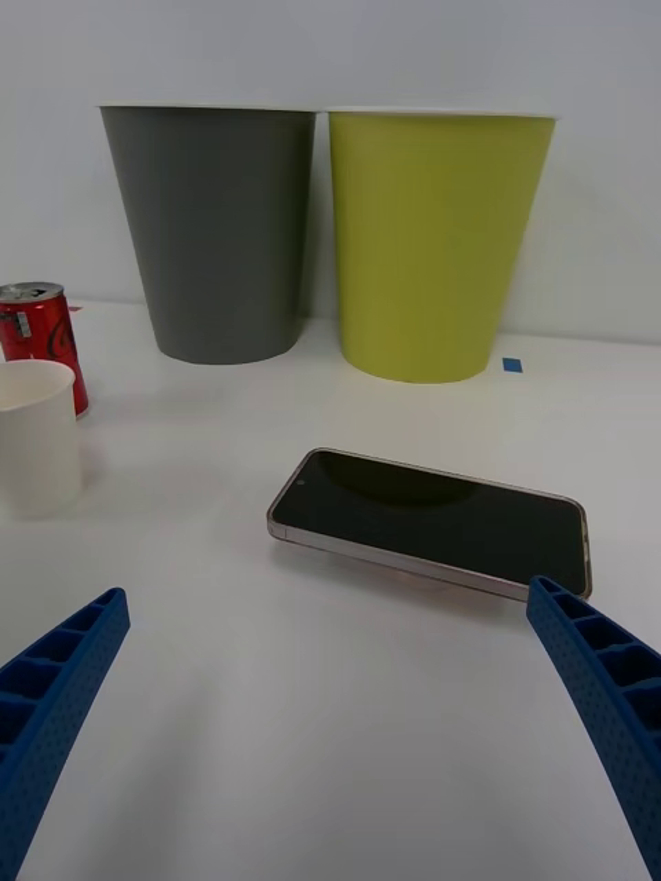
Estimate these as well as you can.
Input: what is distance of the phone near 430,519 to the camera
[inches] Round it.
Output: 11 in or so.
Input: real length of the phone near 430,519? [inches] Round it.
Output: close to 6 in
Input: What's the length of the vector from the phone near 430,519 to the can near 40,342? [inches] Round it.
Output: Around 12 in.
